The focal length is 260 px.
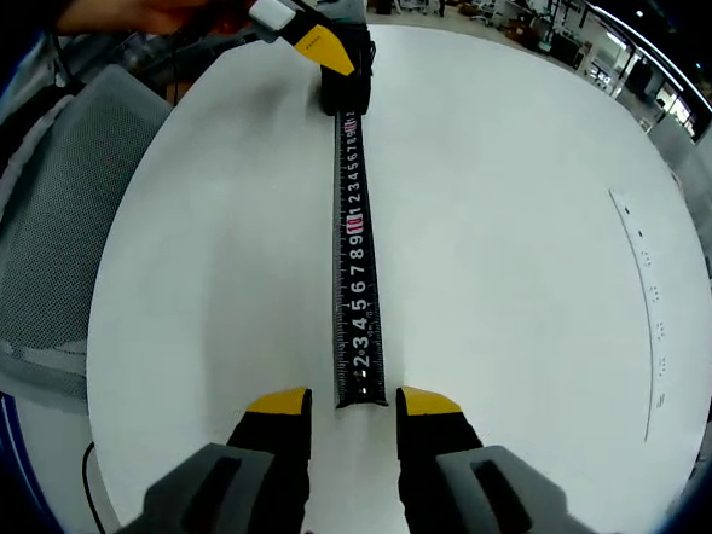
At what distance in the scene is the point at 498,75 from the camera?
264 millimetres

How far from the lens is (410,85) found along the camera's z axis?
237 millimetres

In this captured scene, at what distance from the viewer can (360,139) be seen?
0.183 meters

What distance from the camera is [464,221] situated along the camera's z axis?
0.169 m

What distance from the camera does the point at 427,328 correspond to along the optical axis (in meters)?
0.145

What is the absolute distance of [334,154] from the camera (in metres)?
0.194

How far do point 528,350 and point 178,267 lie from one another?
261 millimetres

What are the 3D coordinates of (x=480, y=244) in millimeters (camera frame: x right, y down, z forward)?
(87, -16, 163)

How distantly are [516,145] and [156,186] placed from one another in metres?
0.375

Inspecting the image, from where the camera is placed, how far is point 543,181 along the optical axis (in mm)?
185

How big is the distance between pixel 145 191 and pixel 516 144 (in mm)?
395

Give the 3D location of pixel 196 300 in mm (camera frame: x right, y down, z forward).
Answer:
(-113, 23, 155)

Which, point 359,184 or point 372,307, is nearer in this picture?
point 372,307

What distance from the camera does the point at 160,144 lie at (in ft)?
0.752

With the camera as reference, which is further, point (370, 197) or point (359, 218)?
point (370, 197)

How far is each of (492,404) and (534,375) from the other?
0.123 feet

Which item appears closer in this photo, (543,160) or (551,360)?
(551,360)

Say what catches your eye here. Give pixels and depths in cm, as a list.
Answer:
- blade (356,274): 14.3 cm
